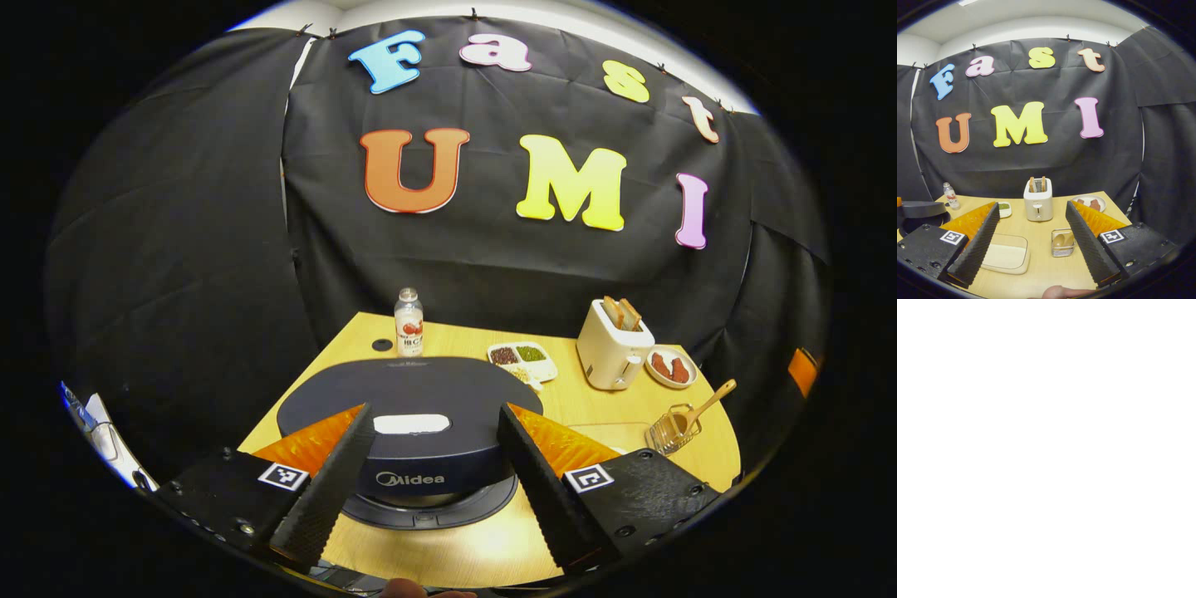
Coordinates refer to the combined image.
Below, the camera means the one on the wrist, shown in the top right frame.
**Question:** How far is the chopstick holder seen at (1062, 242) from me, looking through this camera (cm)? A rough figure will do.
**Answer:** roughly 32 centimeters

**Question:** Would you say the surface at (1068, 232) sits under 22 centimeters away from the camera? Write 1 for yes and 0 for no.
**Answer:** 0

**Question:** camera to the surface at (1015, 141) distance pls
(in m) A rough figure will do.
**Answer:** roughly 0.85 meters

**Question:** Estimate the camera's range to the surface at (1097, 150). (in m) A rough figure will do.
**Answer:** roughly 0.87 meters

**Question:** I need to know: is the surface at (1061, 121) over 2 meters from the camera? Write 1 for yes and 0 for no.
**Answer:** 0

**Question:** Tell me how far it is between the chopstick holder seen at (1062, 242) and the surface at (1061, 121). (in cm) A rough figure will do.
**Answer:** roughly 75 centimeters

